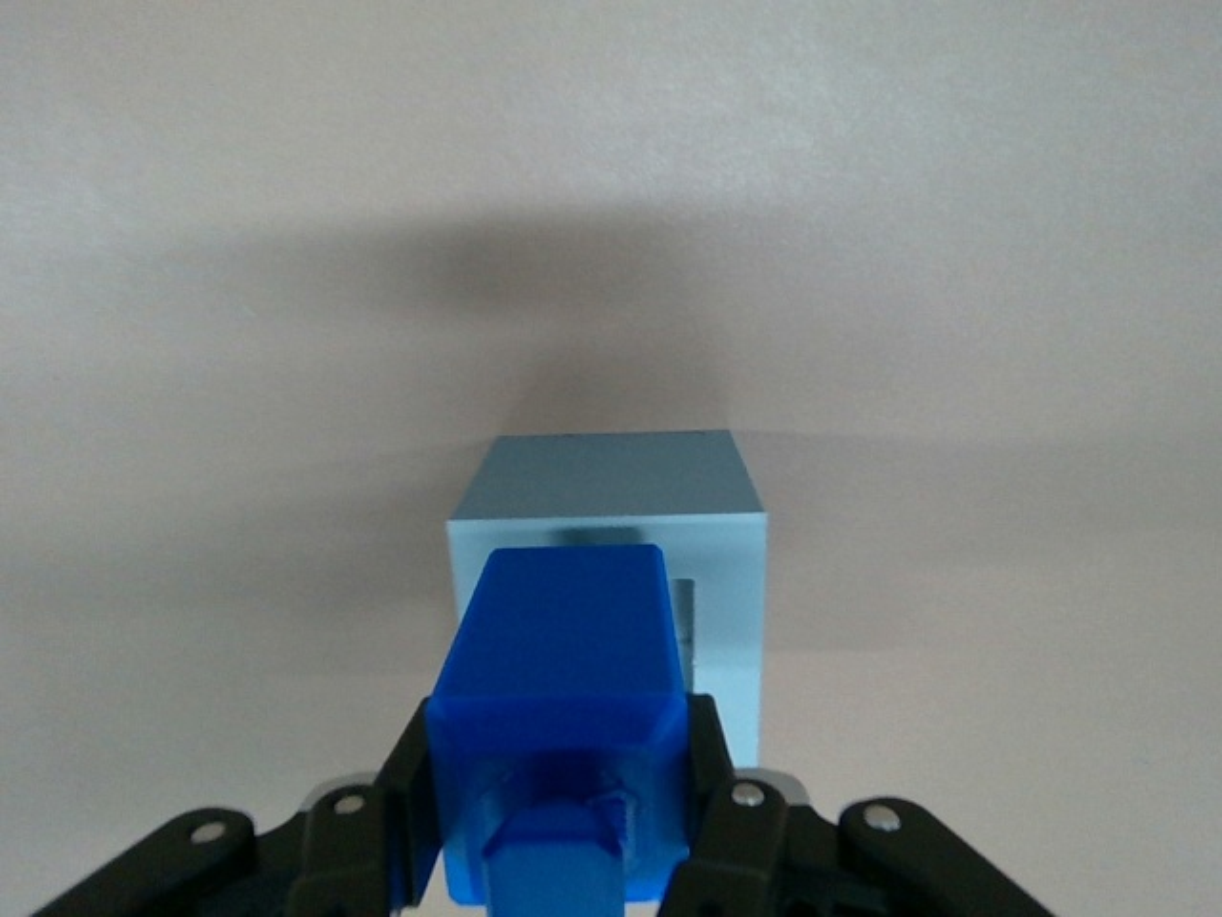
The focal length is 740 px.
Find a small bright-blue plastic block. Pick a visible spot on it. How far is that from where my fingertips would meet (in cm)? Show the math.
Where the fingertips would meet: pixel (573, 712), depth: about 15.5 cm
Small bright-blue plastic block: pixel (558, 705), depth: about 13.3 cm
Ahead = object depth - fingertip depth = 13.3 - 15.5 = -2.2 cm
Right of the fingertips: about -0.1 cm
Down from the fingertips: about -0.9 cm
Distance = sqrt(ahead^2 + right^2 + down^2) = sqrt((-2.2)^2 + (-0.1)^2 + (-0.9)^2) = 2.4 cm
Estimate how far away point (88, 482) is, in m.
0.292
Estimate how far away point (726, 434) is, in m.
0.276
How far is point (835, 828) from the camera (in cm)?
10.4
